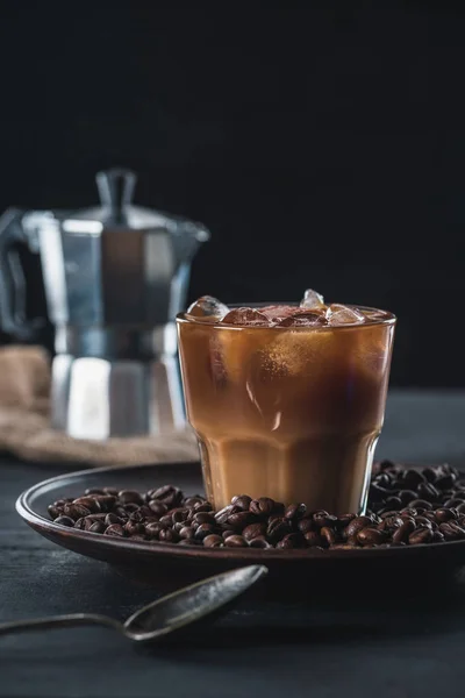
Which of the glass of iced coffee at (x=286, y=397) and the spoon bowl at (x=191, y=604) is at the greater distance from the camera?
The glass of iced coffee
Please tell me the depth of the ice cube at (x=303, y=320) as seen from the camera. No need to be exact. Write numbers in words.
Seven hundred one millimetres
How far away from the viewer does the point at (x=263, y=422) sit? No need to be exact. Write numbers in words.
Seven hundred millimetres
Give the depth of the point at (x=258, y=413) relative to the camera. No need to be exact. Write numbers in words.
Six hundred ninety-nine millimetres
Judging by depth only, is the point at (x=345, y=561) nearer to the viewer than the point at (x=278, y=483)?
Yes
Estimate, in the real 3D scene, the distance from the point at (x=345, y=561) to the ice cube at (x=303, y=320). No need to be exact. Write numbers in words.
One hundred twenty-two millimetres
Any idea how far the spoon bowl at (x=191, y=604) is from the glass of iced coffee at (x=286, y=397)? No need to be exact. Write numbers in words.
One hundred twenty-one millimetres
